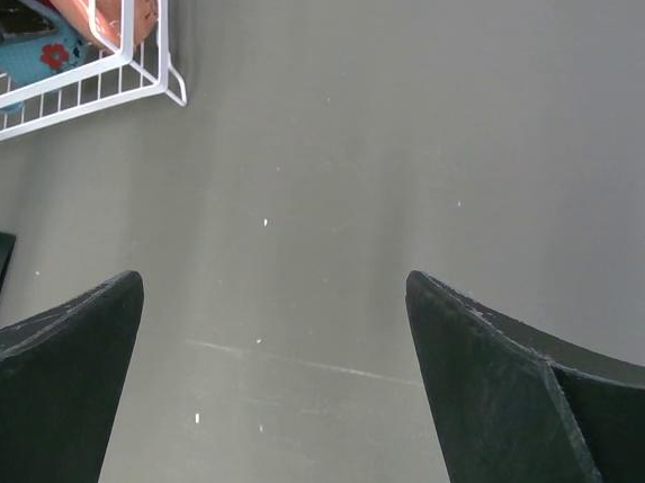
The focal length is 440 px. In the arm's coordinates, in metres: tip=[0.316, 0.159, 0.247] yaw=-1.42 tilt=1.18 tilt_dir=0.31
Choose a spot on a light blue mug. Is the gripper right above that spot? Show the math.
Light blue mug: at (38, 59)
Where the gripper would land: (374, 320)
Gap right in the image ≈ -0.302 m
Gap up in the image ≈ 0.250 m
Image right, in the arm's axes = (cos(yaw), sin(yaw)) = (cos(-1.42), sin(-1.42)) = (0.150, -0.989)
Image up, in the arm's axes = (-sin(yaw), cos(yaw)) = (0.989, 0.150)
Move = gap right × image right + gap up × image up = -0.302 × (0.150, -0.989) + 0.250 × (0.989, 0.150) = (0.202, 0.336) m
Goal = tip + move = (0.316, 0.159) + (0.202, 0.336) = (0.518, 0.495) m
Length of the move = √(0.202² + 0.336²) = 0.392 m
Lined up (within 0.02 m)? 0.392 ≥ 0.02, so no
